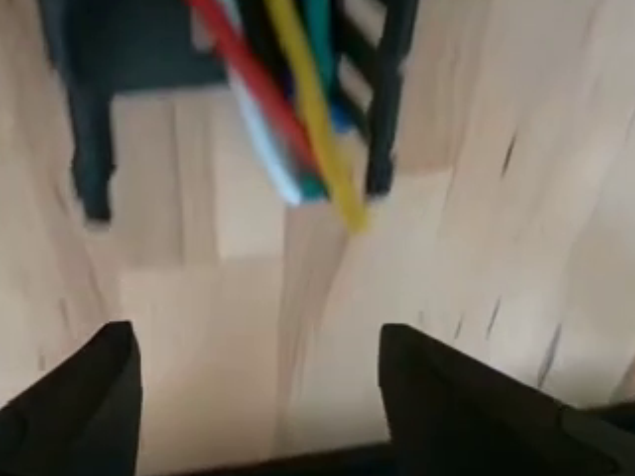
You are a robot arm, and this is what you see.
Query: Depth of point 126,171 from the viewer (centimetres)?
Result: 14.3 centimetres
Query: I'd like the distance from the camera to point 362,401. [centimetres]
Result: 22.5 centimetres
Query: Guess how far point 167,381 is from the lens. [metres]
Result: 0.192 metres
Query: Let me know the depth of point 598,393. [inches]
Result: 10.3 inches
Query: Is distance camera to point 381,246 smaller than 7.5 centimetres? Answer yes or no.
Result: No
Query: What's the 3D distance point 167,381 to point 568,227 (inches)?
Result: 4.9 inches
